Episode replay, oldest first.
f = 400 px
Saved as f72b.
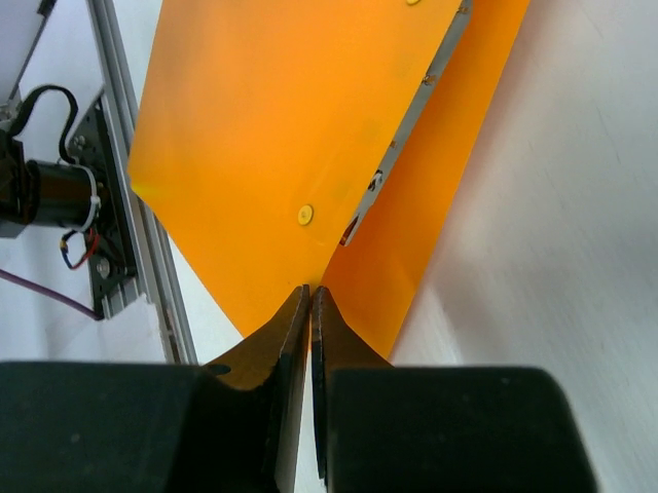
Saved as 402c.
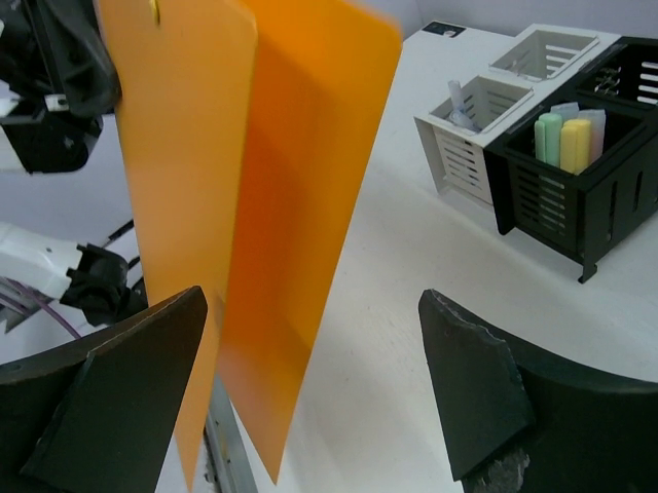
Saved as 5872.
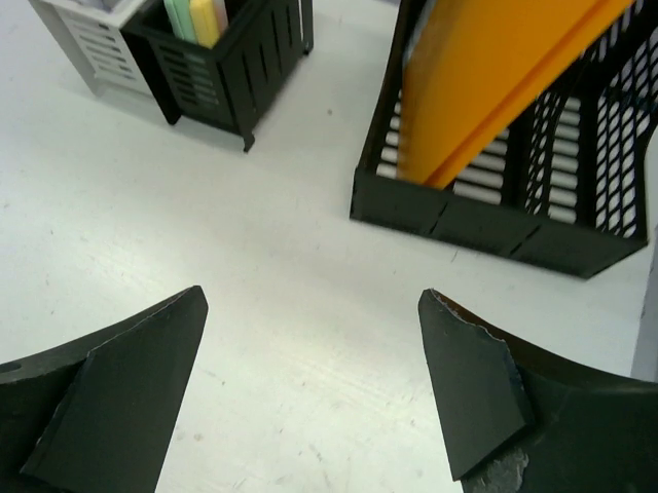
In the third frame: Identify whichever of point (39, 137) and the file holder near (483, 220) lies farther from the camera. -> point (39, 137)
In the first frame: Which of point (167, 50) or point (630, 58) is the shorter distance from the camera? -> point (630, 58)
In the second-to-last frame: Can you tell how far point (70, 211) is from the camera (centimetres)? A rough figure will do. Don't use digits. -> seventy-nine centimetres
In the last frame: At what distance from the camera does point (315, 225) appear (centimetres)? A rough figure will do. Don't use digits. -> forty-three centimetres
